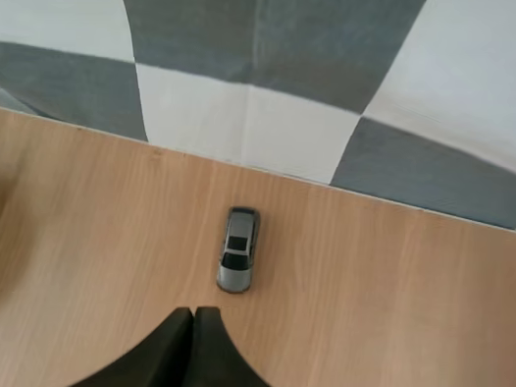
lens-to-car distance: 0.29 m.
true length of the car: 0.06 m.
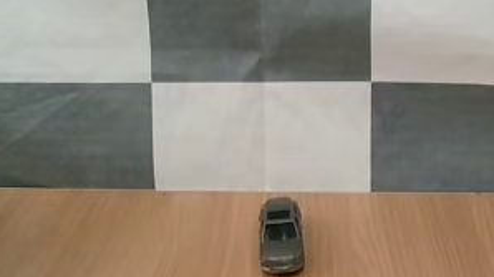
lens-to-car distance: 0.39 m.
